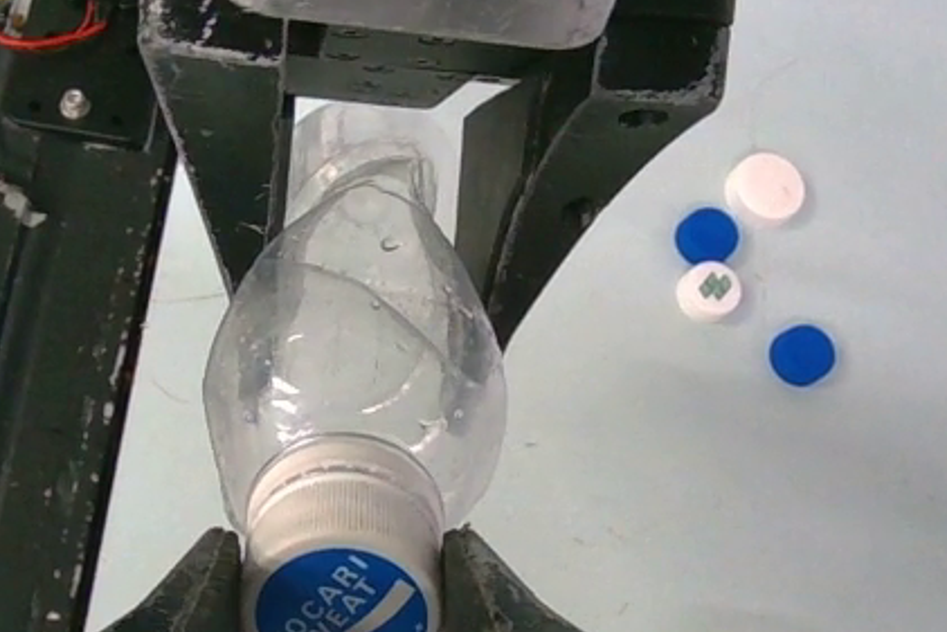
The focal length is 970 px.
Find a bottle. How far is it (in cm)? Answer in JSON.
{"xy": [354, 365], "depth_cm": 16.2}
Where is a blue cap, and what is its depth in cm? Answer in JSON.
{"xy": [705, 235], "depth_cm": 50.3}
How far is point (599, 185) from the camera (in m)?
0.17
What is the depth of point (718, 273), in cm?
49.5
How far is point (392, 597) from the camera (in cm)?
13.2
